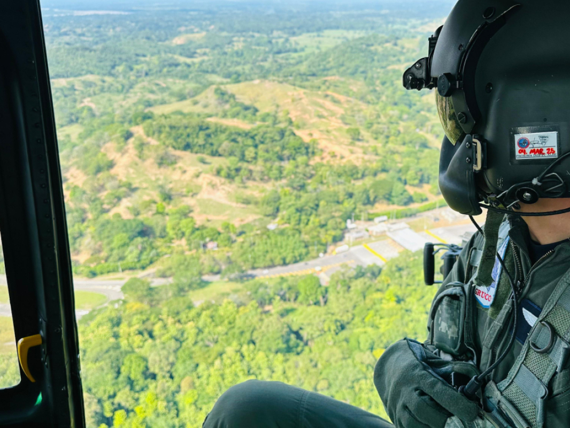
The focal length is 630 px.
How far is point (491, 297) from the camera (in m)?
1.04
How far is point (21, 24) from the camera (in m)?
1.24
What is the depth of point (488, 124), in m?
0.93
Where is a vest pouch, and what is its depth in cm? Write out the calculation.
Pixel: (449, 322)
Endpoints: (449, 287), (452, 357)
Apparent size = √((452 - 449)² + (357 - 287)²) = 70 px
Actual size ≈ 12.2 cm
Distance from the camera = focal length × actual size / apparent size = 630 × 12.2 / 70 = 109.8 cm
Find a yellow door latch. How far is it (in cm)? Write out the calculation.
Pixel: (24, 352)
Endpoints: (26, 376), (29, 335)
Apparent size = √((29 - 26)² + (376 - 335)²) = 41 px
Actual size ≈ 8.6 cm
Distance from the camera = focal length × actual size / apparent size = 630 × 8.6 / 41 = 132.1 cm
